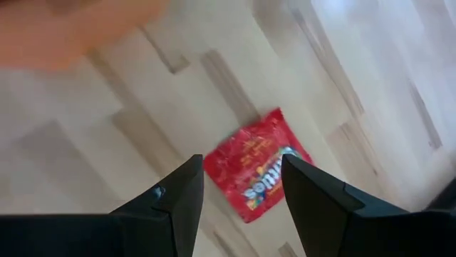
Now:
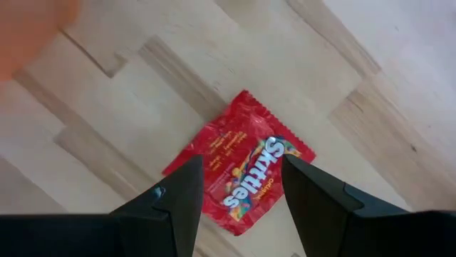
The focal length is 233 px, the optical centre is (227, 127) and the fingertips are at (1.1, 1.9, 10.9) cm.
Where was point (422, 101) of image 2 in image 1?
[385, 140]
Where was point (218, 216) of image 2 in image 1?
[237, 205]
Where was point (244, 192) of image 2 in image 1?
[262, 187]
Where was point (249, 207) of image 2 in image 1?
[262, 200]
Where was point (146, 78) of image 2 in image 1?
[202, 81]
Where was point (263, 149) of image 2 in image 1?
[280, 155]
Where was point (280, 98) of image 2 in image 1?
[297, 118]
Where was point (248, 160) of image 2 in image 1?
[269, 162]
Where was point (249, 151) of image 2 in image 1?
[271, 155]
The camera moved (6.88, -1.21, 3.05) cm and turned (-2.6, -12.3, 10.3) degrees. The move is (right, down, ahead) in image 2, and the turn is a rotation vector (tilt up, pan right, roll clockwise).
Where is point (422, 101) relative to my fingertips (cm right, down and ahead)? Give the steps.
In image 1: (385, 140)
Lens distortion: small
With the camera's turn undone = (385, 140) rotated by (2.6, 12.3, -10.3) degrees = (471, 92)
Shift in x = 471 - 422 = 49 px
Pixels from centre = 471 - 227 = 244 px
Depth = (focal length · move right - pixels from centre · move ahead) / shift = (233 · 6.88 - 244 · 3.05) / 49 = (1603.04 - 744.2) / 49 = 858.84 / 49 = 17.5 cm
Right of the camera ≈ 14.9 cm
Down from the camera ≈ -1.9 cm
From the fingertips = (right, down, depth) - fingertips = (14.9, -1.9, 17.5) - (1.1, 1.9, 10.9) = (13.8, -3.8, 6.6) cm
Between the fingers? no
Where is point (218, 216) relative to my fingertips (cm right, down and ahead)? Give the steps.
In image 1: (237, 205)
Lens distortion: small
With the camera's turn undone = (237, 205) rotated by (2.6, 12.3, -10.3) degrees = (301, 189)
Shift in x = 301 - 218 = 83 px
Pixels from centre = 301 - 227 = 74 px
Depth = (focal length · move right - pixels from centre · move ahead) / shift = (233 · 6.88 - 74 · 3.05) / 83 = (1603.04 - 225.7) / 83 = 1377.34 / 83 = 16.6 cm
Right of the camera = (x - centre x) · depth / focal length = (218 - 227) · 16.6 / 233 = -0.6 cm
Down from the camera = (y - centre y) · depth / focal length = (216 - 127) · 16.6 / 233 = 6.3 cm
From the fingertips = (right, down, depth) - fingertips = (-0.6, 6.3, 16.6) - (1.1, 1.9, 10.9) = (-1.7, 4.4, 5.7) cm
Between the fingers? no
